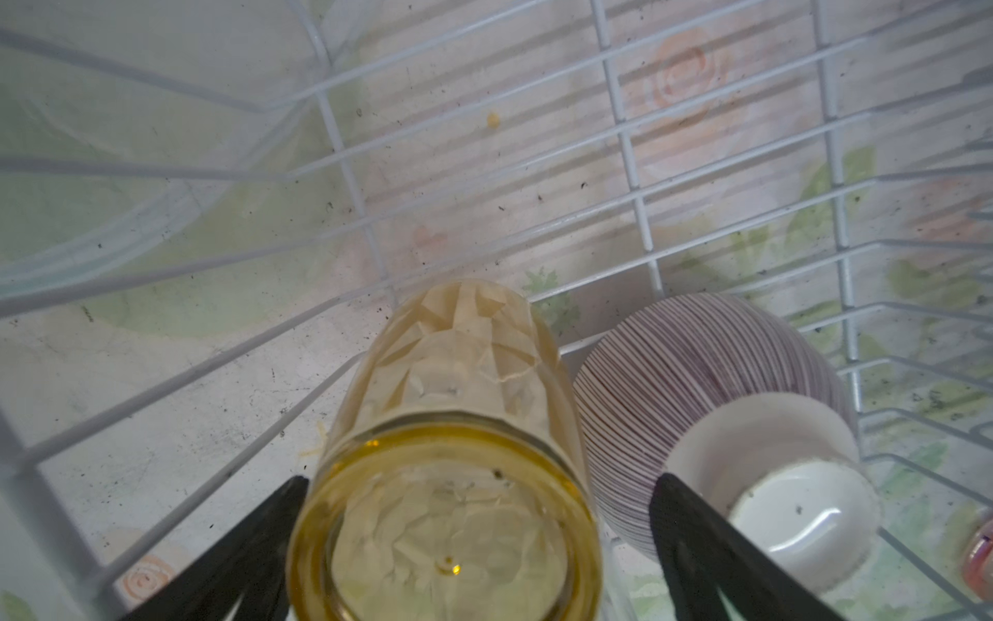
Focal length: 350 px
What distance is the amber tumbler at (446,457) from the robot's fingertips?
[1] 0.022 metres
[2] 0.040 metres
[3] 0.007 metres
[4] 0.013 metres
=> 2
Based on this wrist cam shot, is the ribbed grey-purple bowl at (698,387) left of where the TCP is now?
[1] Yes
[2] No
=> 2
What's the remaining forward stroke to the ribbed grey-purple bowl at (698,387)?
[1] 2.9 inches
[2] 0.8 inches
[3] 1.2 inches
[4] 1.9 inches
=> 3
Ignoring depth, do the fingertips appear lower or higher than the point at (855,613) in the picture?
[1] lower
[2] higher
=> 2
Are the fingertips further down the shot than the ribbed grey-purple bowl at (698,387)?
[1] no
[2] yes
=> 2
